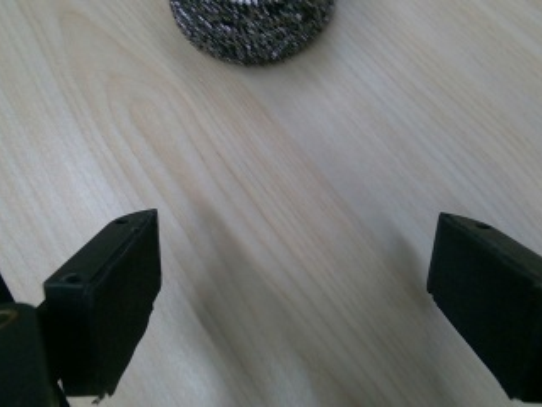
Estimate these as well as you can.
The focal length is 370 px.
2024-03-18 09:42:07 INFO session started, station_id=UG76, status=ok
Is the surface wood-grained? Yes, the surface has a wood grain pattern.
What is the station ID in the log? The station ID in the log is UG76.
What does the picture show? Two black gripper fingers are held apart over a light wood-grain surface, with a dark, speckled, rounded scrubber-like object at the top edge.
depth of the scrubber at pixel (253, 29)
I need it in cm. Just the number. 12.2
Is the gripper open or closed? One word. Open
Which is closest to the camera between the surface at (466, 234) and the surface at (412, 122)? surface at (466, 234)
